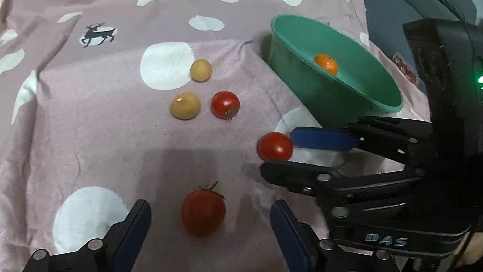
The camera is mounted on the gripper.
To slide the cloth at (59,131) away from the centre of the photo, which side of it should I push, right or left?
=> Right.
Starting from the centre of the picture, which direction leads toward the cloth at (59,131), left or right?
=> Left.
